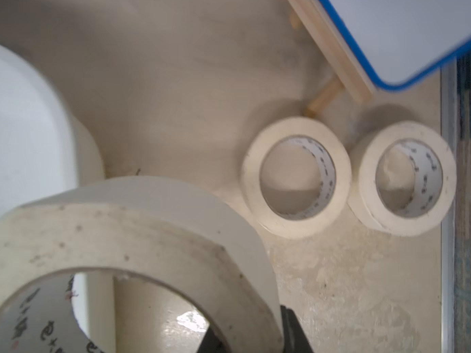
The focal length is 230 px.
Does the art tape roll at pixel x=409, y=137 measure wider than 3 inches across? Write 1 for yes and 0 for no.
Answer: 1
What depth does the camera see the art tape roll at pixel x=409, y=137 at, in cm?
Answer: Depth: 24.9 centimetres.
